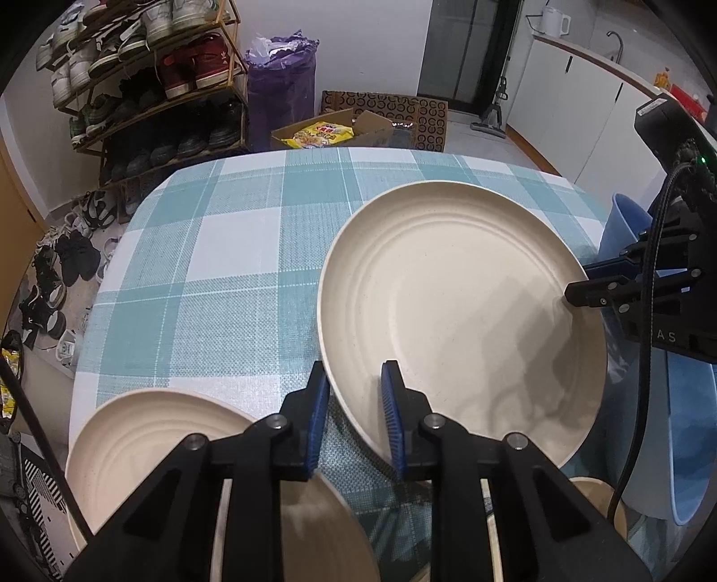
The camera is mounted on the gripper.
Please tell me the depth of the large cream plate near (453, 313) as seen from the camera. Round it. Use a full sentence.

From the viewpoint of this photo, the large cream plate near (453, 313) is 16 centimetres away.

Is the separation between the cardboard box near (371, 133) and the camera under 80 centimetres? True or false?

true

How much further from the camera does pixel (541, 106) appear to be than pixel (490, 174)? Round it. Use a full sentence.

The offset in depth of pixel (541, 106) relative to pixel (490, 174) is 79 centimetres.

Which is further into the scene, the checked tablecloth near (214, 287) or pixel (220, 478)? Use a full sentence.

Given the checked tablecloth near (214, 287) and pixel (220, 478), the farther one from the lens is the checked tablecloth near (214, 287).

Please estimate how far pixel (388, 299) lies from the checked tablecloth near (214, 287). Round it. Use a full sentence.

The distance from pixel (388, 299) to the checked tablecloth near (214, 287) is 12 centimetres.

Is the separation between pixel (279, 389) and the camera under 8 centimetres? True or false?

false

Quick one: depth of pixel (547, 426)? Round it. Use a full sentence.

The distance between the camera and pixel (547, 426) comes out to 12 centimetres.

